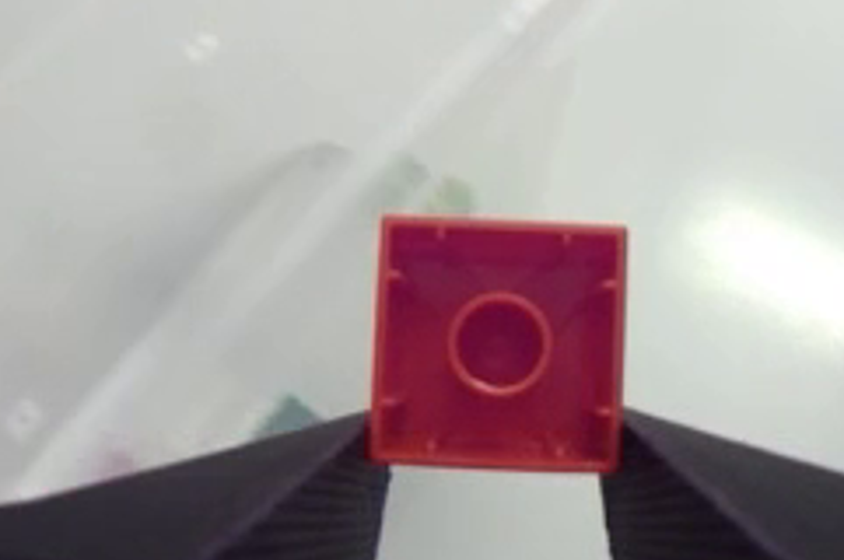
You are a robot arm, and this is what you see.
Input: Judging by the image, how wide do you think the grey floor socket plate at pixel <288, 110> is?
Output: no grey floor socket plate in this image
Input: Do you have the red brick in sight? Return a boolean.
Output: true
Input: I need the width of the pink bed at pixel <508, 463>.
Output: can't see any pink bed
